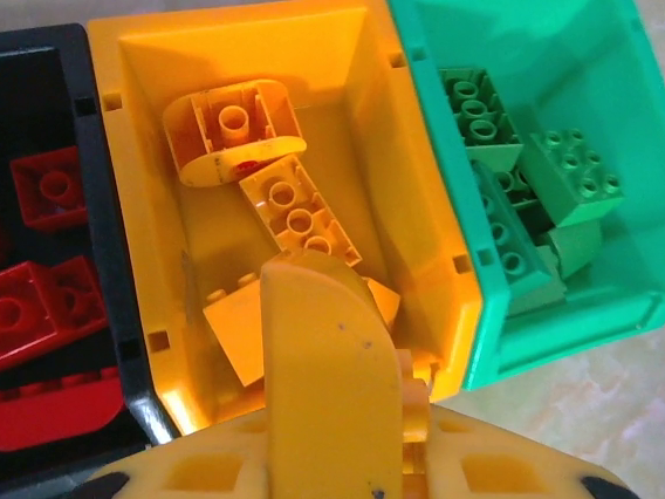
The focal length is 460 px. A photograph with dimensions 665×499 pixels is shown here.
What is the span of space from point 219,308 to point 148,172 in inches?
2.54

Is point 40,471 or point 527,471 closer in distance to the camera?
point 527,471

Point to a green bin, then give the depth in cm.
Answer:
[662,185], 21.3 cm

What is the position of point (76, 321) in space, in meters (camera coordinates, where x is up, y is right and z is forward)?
(-0.032, -0.113, 0.205)

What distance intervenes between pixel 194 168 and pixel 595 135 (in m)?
0.208

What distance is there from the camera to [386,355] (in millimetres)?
68

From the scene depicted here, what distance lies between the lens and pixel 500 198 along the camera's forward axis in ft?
0.709

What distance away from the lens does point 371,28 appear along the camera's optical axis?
0.194 m

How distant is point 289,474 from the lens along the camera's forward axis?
0.067m

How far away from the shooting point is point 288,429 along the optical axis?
2.65 inches

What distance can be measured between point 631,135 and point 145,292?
232 millimetres

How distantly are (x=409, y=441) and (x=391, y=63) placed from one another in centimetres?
16.6

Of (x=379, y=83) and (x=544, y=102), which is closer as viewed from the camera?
(x=379, y=83)

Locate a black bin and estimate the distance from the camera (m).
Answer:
(88, 209), 0.162 m

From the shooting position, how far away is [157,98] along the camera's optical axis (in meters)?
0.212

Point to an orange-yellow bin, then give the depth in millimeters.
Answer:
[357, 103], 233 millimeters

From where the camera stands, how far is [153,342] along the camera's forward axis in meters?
0.156

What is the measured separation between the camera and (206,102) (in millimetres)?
214

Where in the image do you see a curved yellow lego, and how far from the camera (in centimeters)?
(322, 361), 6.8 centimeters

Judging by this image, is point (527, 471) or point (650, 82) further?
point (650, 82)

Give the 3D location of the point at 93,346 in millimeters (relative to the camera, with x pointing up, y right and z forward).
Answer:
(-47, -115, 223)
